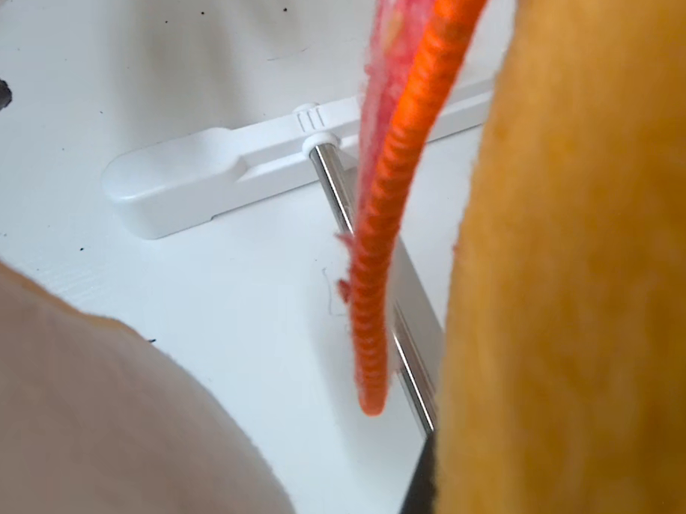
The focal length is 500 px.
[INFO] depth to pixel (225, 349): 0.321 m.
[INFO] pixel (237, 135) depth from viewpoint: 0.326 m.
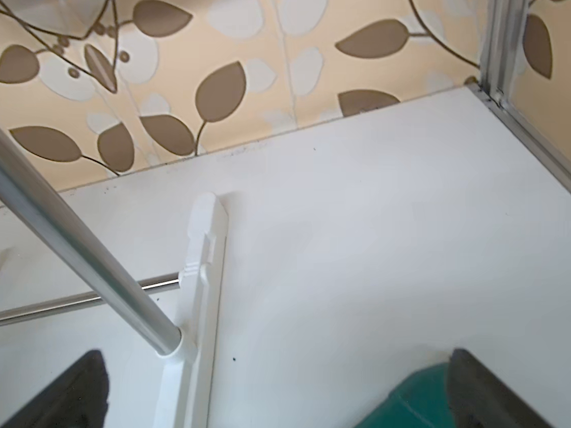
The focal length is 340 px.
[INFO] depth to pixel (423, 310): 0.323 m.
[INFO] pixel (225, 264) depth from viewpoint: 0.416 m.
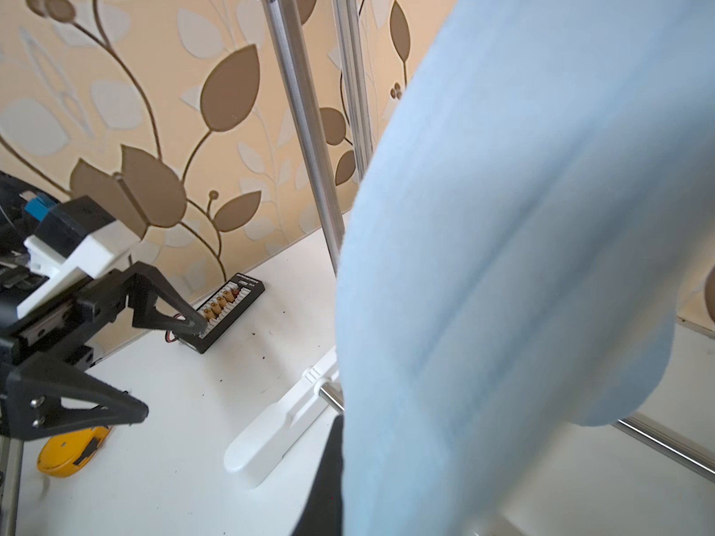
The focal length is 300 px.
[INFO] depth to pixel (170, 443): 0.369 m.
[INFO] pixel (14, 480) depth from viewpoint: 0.365 m.
